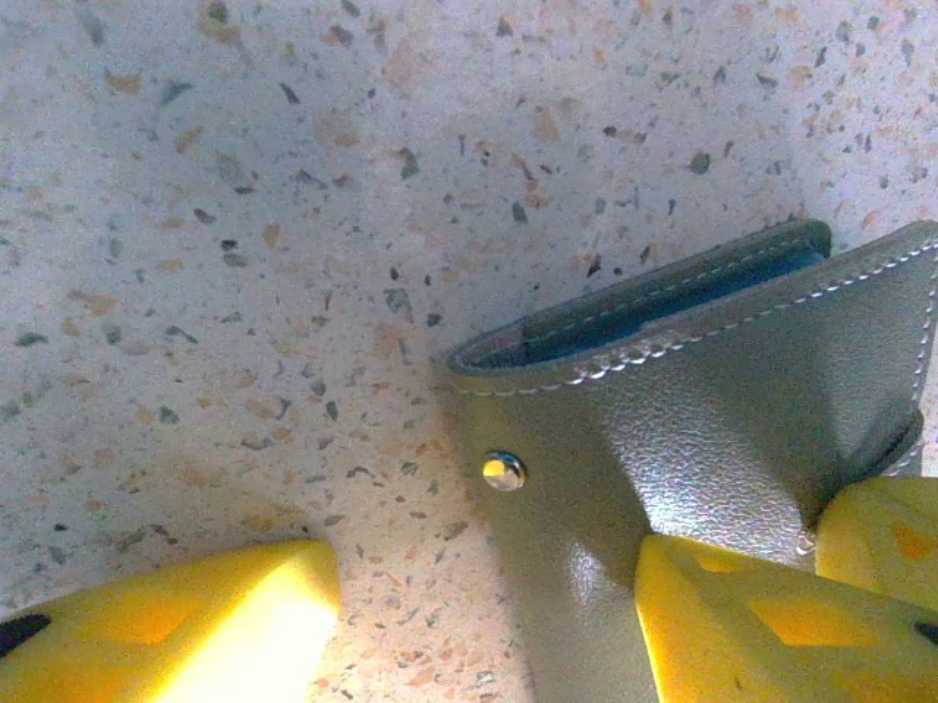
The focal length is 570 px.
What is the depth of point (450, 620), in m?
0.103
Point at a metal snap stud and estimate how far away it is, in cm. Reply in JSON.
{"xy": [503, 469], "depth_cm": 8.0}
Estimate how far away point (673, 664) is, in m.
0.077
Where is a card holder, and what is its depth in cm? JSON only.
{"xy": [701, 399], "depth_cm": 8.1}
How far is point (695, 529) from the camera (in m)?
0.093
